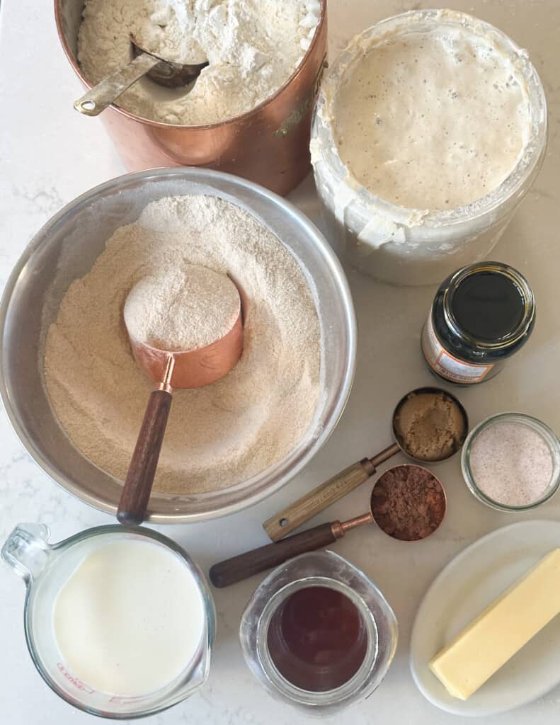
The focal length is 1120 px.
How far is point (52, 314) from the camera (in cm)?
76.3
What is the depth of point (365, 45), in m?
0.717
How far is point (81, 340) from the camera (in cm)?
76.3
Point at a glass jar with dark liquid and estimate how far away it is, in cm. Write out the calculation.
Pixel: (319, 633)
Endpoints: (293, 559), (345, 706)
Size in the image = √((345 - 293)² + (706 - 559)²) = 156 px
True size ≈ 10.6 cm
Distance from the camera = focal length · true size / size in the image = 1120 · 10.6 / 156 = 76.1 cm
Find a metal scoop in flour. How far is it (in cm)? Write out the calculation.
Pixel: (160, 400)
Endpoints: (117, 517), (232, 280)
Size in the image = √((232 - 117)² + (517 - 280)²) = 263 px
True size ≈ 17.3 cm
Distance from the camera = focal length · true size / size in the image = 1120 · 17.3 / 263 = 73.7 cm
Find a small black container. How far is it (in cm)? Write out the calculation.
Pixel: (478, 323)
Endpoints: (440, 376), (514, 269)
Size in the image = √((514 - 440)² + (376 - 269)²) = 130 px
True size ≈ 8.5 cm
Distance from the camera = focal length · true size / size in the image = 1120 · 8.5 / 130 = 73.2 cm
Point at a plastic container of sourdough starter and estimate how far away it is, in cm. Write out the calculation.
Pixel: (405, 228)
Endpoints: (391, 282), (457, 12)
Size in the image = √((457 - 391)² + (282 - 12)²) = 278 px
True size ≈ 17.7 cm
Distance from the camera = focal length · true size / size in the image = 1120 · 17.7 / 278 = 71.3 cm
